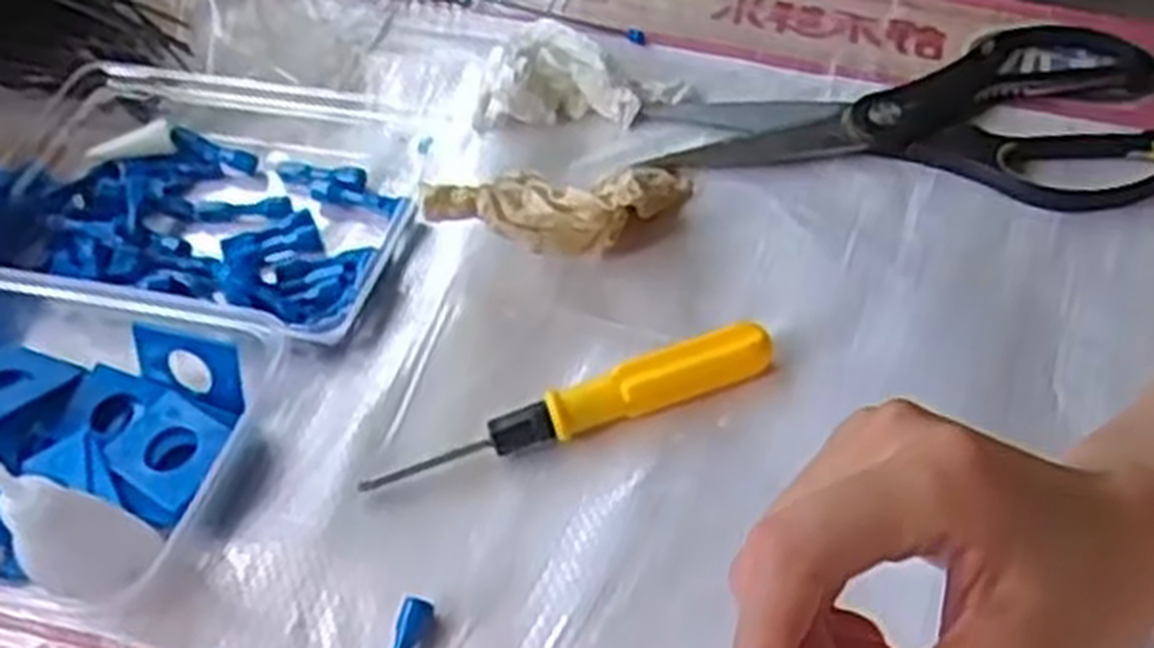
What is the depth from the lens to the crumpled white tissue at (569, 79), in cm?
52.7
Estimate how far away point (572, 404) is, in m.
0.413
